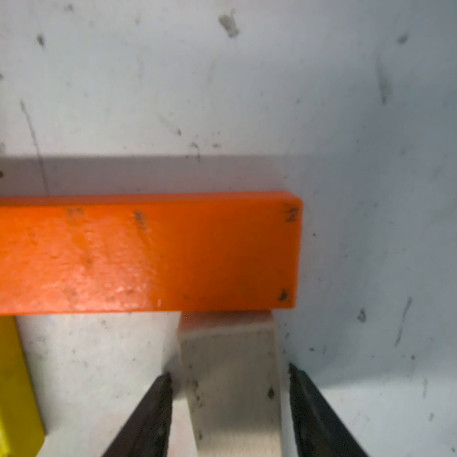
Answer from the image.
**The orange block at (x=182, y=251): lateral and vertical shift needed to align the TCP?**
Lining the jaws up with the orange block requires a translation of 11 mm left and 55 mm up.

